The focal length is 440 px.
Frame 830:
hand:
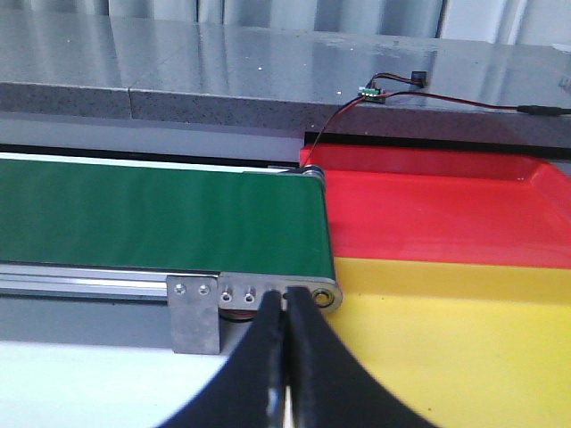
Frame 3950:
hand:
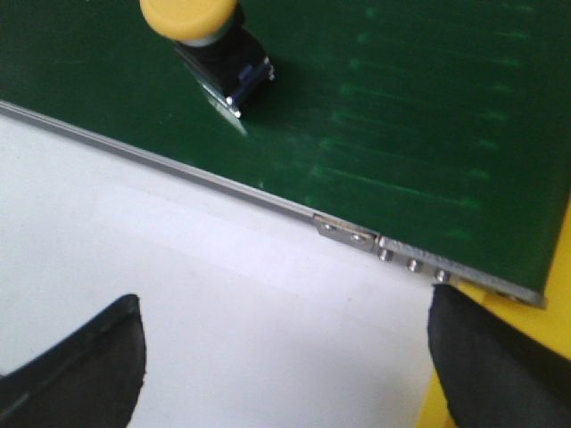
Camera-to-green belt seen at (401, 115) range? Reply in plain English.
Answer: That's 221 mm.
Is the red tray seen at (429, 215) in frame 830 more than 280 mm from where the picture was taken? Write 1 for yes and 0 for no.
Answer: 1
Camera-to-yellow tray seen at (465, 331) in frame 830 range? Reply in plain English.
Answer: 344 mm or so.
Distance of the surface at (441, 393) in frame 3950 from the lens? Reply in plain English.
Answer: Maybe 252 mm.
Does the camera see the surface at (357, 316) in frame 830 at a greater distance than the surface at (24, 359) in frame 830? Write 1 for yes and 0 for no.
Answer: 1
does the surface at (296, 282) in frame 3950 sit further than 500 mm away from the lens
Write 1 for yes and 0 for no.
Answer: 0
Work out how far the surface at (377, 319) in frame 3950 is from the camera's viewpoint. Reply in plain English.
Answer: Maybe 271 mm.
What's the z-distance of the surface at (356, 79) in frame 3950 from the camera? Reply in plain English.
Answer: Somewhere near 227 mm.
